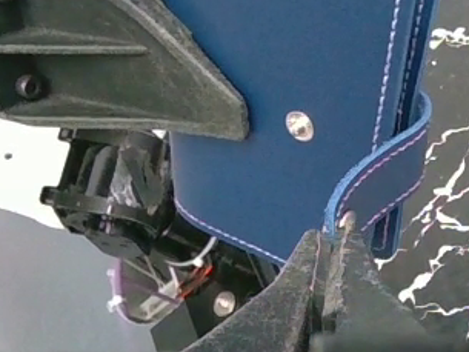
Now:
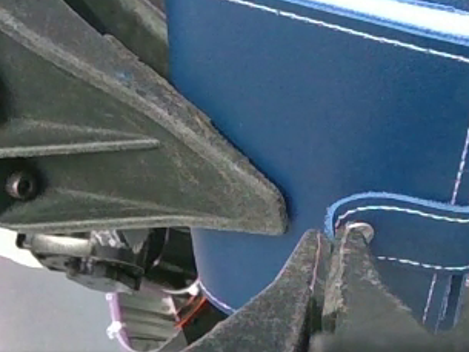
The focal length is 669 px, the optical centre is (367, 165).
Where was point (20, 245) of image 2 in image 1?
[43, 200]
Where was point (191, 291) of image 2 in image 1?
[195, 262]
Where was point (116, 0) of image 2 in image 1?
moved
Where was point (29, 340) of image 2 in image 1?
[26, 316]
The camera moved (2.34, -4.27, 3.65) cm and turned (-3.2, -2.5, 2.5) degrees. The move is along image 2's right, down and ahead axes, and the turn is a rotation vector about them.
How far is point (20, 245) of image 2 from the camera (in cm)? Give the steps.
In image 1: (43, 200)
Lens distortion: small
Without the rotation = (43, 200) rotated by (3.2, 2.5, -2.5) degrees = (80, 175)
Disparity in y = 175 - 245 = -70 px
Pixels from centre = 175 - 165 = 10 px
Depth = (focal length * move down - pixels from centre * move ahead) / disparity = (669 * (-4.27) - 10 * 3.65) / (-70) = (-2856.63 - 36.5) / (-70) = -2893.13 / (-70) = 41.3 cm
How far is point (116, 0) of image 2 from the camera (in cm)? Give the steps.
In image 1: it moved, so can't triangulate
Estimated depth ≈ 16.2 cm
